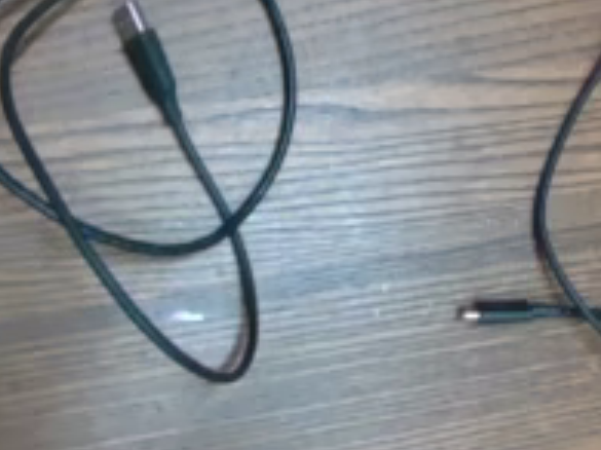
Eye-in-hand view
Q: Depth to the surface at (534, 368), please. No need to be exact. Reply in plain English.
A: About 0.42 meters.
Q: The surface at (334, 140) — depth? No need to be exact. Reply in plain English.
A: That's 0.42 meters.
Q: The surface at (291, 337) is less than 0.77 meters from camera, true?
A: Yes.
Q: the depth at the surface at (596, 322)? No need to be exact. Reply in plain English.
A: 0.42 meters.
